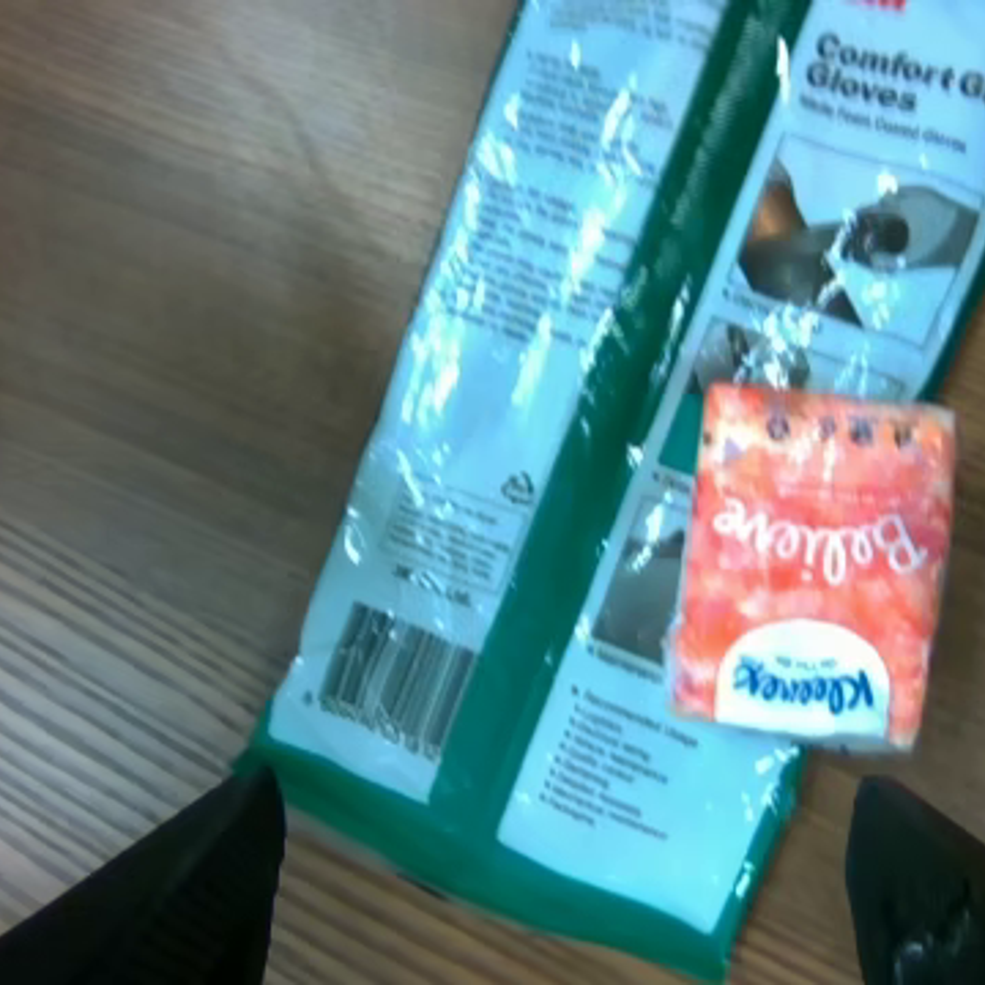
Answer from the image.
In reality, the red packet located at column 824, row 491 is 5.3cm wide.
